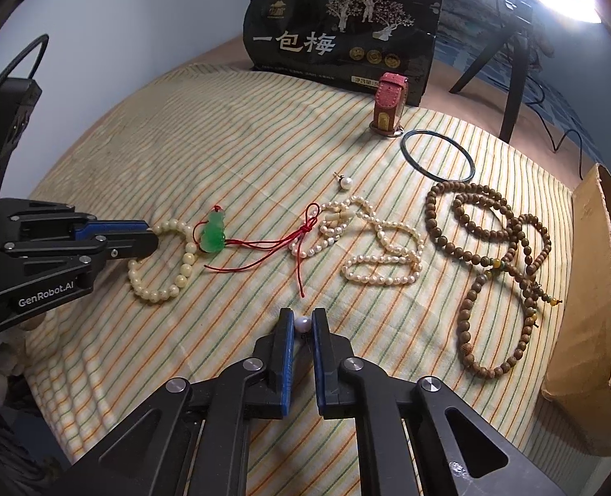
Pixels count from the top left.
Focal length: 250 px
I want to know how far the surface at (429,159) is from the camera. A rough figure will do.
0.18 meters
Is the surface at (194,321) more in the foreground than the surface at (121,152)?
yes
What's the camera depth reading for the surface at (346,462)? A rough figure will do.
0.09 meters
